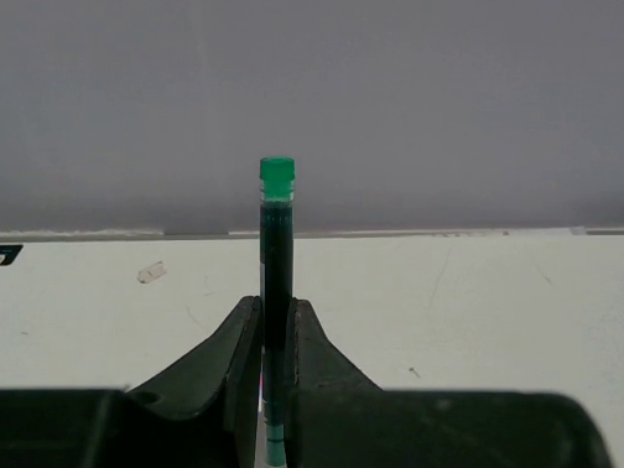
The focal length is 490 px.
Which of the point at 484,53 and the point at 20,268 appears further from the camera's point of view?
the point at 20,268

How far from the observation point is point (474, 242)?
1.662 feet

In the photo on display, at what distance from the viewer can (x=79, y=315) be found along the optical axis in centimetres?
43.2

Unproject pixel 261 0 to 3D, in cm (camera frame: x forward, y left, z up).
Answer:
(41.0, 4.2, 19.4)

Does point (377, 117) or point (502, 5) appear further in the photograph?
point (377, 117)

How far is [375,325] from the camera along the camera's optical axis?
0.421 m

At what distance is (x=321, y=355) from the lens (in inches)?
3.74

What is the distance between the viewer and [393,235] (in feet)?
1.789

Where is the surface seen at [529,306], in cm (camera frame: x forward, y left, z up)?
(43.5, -19.3, -6.4)

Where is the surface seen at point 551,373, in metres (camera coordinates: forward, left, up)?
(0.378, -0.186, -0.108)

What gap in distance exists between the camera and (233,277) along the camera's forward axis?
1.541 ft

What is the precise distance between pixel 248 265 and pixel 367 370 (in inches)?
6.53

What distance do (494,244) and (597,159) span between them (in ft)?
0.438

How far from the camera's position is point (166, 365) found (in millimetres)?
388

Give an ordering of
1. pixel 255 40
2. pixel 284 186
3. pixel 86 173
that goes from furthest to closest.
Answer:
pixel 86 173
pixel 255 40
pixel 284 186

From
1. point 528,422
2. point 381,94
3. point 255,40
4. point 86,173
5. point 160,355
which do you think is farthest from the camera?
point 86,173

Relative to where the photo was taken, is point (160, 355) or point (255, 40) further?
point (255, 40)

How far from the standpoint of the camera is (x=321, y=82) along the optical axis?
0.453 m

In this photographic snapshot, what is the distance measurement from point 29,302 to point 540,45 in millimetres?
519

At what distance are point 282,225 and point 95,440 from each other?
108 millimetres

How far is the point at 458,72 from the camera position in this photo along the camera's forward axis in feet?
1.468

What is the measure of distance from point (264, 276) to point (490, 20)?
0.376 meters

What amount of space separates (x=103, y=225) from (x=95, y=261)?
0.078 metres
